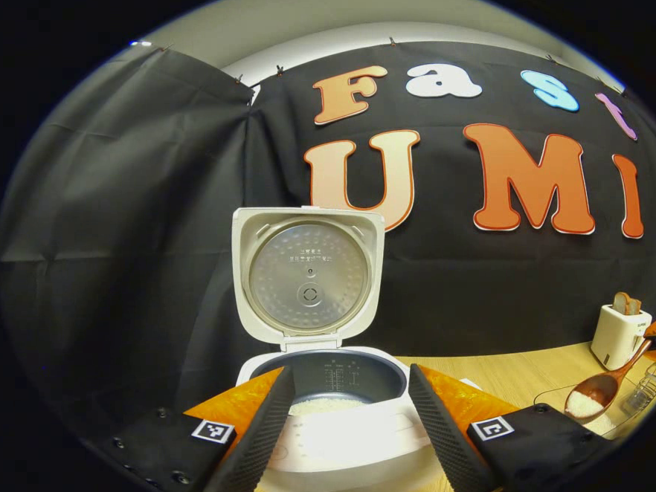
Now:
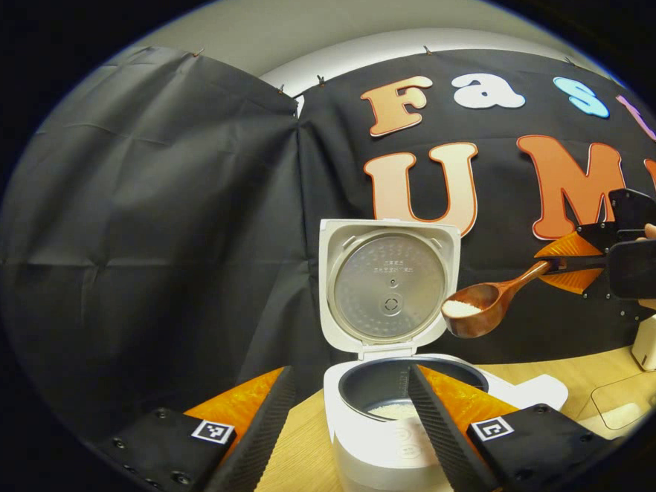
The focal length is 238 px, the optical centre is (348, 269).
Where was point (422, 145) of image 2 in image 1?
[365, 133]
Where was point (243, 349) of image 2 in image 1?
[184, 342]
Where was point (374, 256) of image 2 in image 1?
[289, 244]
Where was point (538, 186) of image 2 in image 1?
[481, 175]
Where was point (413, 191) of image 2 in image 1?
[350, 179]
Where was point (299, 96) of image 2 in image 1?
[256, 85]
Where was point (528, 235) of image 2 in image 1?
[468, 224]
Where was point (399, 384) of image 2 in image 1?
[324, 378]
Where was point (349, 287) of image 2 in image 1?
[265, 277]
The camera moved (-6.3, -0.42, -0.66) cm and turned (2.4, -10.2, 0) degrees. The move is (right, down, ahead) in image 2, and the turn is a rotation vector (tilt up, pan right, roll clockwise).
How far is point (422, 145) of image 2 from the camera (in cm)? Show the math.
In image 1: (365, 133)
Lens distortion: too large to triangulate
Estimated depth ≈ 54.3 cm
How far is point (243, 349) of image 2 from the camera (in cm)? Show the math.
In image 1: (184, 342)
Lens distortion: too large to triangulate
Estimated depth ≈ 58.0 cm
